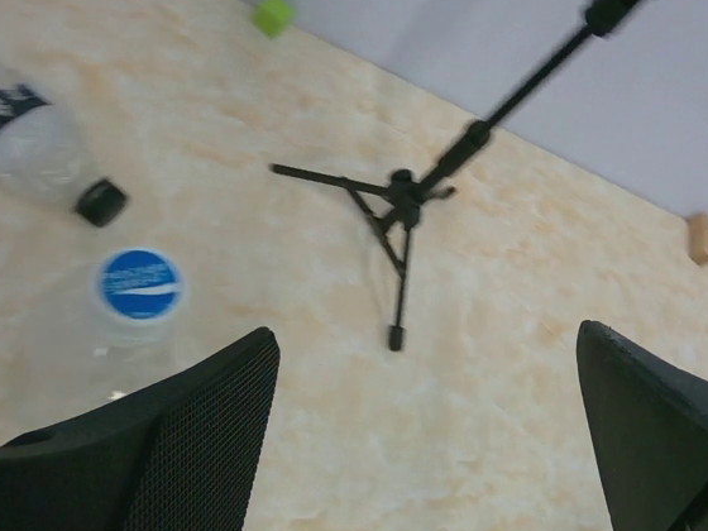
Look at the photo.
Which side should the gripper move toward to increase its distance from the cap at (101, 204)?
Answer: right
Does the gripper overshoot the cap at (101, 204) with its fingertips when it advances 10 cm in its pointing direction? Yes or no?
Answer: No
